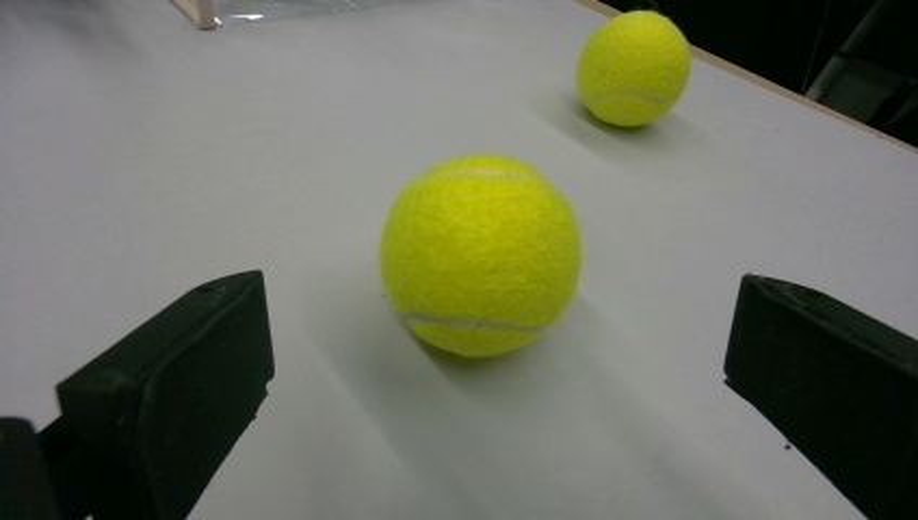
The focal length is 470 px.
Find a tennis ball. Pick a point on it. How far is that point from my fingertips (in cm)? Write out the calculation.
Where the fingertips would meet: pixel (495, 287), depth ≈ 11.2 cm
Tennis ball: pixel (479, 252), depth ≈ 12.5 cm
Ahead = object depth − fingertip depth = 12.5 − 11.2 = 1.3 cm
Right of the fingertips ≈ -0.3 cm
Down from the fingertips ≈ -0.8 cm
Total distance = √(ahead² + right² + down²) = √(1.3² + (-0.3)² + (-0.8)²) = 1.6 cm
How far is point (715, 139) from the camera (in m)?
0.31
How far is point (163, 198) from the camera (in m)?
0.20
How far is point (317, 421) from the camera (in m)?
0.15
